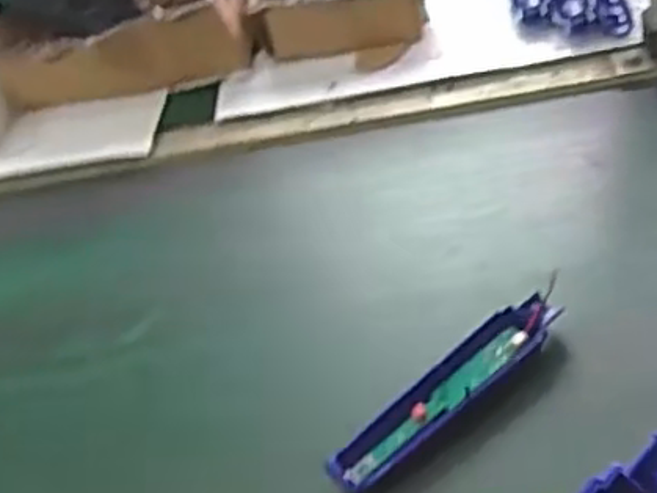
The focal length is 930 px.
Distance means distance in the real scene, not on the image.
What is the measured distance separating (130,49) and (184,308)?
0.926ft

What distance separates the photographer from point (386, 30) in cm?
90.3

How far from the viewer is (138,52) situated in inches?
35.39

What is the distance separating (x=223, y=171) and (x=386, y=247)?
7.13 inches

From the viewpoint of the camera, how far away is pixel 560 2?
882 millimetres

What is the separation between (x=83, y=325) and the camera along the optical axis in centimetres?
73.1

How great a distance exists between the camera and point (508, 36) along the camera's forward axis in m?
0.88

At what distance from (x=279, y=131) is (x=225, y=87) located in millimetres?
84

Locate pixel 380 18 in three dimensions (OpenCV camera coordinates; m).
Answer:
(0.053, -0.214, 0.898)

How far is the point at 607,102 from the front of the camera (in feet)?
2.52

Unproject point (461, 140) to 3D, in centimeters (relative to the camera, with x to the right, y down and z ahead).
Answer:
(11.0, -8.8, 76.9)

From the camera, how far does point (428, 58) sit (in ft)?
2.90

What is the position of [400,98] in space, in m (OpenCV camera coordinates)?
(0.067, -0.133, 0.849)

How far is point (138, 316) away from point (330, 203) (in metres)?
0.16

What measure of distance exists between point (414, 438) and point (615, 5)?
0.51 meters

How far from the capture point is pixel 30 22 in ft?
3.14

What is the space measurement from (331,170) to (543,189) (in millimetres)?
188

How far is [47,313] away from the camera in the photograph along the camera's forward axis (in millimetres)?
757
